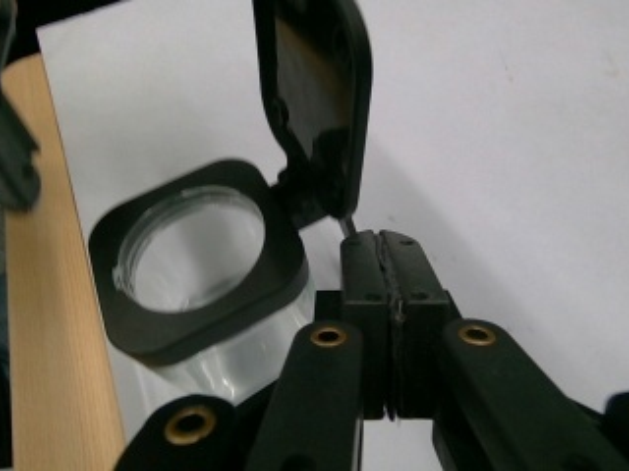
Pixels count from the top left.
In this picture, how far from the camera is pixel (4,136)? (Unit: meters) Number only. 0.149
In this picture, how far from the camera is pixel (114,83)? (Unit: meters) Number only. 0.368
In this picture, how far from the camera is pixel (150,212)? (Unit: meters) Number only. 0.177
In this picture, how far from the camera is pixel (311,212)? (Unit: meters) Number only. 0.167
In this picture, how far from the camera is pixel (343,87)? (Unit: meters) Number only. 0.112
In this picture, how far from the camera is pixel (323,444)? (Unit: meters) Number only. 0.049
